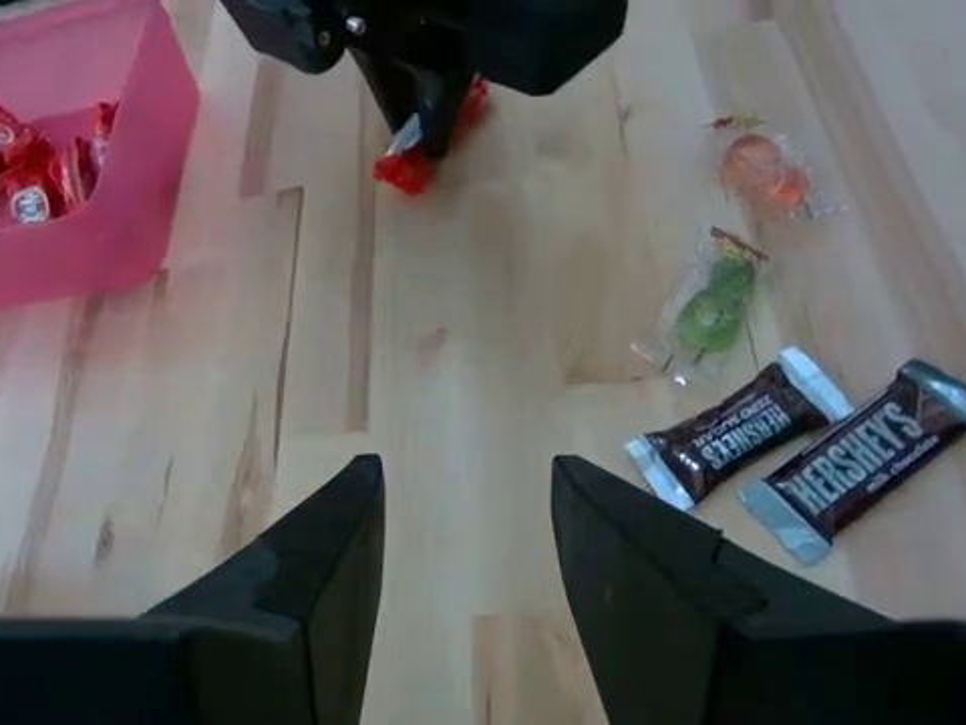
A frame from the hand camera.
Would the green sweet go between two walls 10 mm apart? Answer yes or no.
No
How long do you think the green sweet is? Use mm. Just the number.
44
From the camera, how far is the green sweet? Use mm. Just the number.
276
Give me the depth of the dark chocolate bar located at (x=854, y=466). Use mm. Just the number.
231
